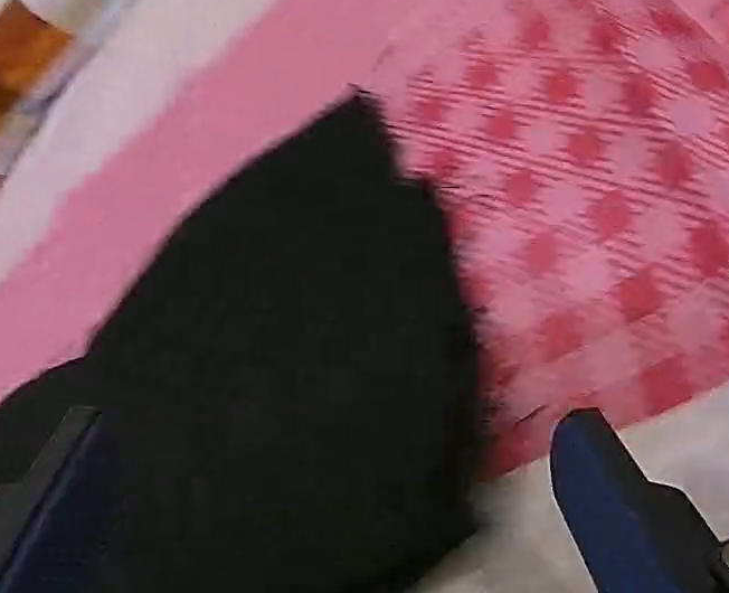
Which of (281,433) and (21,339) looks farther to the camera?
(21,339)

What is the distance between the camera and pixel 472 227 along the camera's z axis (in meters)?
0.216

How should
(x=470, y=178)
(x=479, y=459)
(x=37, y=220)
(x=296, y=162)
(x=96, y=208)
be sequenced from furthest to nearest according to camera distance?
(x=37, y=220) → (x=96, y=208) → (x=296, y=162) → (x=470, y=178) → (x=479, y=459)

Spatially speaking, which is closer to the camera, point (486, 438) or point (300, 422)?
point (486, 438)

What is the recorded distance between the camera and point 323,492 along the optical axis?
0.742 feet

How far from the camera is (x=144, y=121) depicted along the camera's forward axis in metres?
0.436

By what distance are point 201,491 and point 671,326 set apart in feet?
0.630

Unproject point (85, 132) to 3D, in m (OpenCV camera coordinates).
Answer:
(-0.226, -0.130, 0.513)

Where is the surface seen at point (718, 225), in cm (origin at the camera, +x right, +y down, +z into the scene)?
(9.3, -1.7, 16.3)

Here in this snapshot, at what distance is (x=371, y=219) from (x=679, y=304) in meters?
0.120

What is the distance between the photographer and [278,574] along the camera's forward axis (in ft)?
0.749

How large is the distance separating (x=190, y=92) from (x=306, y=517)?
27.9 cm

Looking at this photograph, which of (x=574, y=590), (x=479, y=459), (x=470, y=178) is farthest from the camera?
(x=470, y=178)

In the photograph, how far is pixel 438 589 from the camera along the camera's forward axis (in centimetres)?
18.9

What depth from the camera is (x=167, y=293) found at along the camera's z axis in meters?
0.331

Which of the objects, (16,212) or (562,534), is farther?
(16,212)

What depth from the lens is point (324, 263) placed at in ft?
0.852

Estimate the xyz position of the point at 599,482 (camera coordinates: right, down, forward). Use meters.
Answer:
(0.035, 0.028, 0.097)

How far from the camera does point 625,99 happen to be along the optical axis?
19.0 centimetres

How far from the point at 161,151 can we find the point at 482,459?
29.3 centimetres

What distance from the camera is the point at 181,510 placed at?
0.897ft

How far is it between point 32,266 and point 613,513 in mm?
515

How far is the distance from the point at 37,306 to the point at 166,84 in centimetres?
19.2
